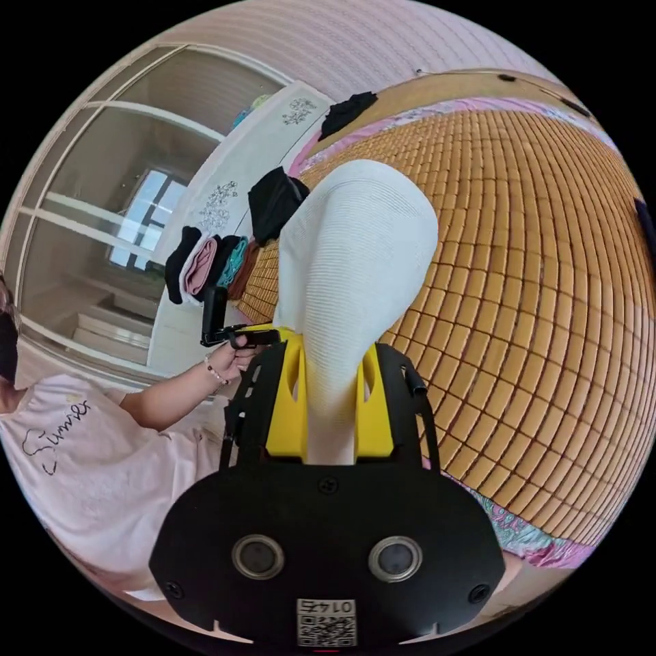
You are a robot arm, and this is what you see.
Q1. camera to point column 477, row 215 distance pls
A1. About 0.232 m.

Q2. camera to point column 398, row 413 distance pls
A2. About 0.070 m.

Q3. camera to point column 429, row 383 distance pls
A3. About 0.247 m.

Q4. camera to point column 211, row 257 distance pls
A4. About 0.714 m.

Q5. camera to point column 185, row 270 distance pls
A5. About 0.686 m.

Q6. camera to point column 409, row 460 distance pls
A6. About 0.053 m.

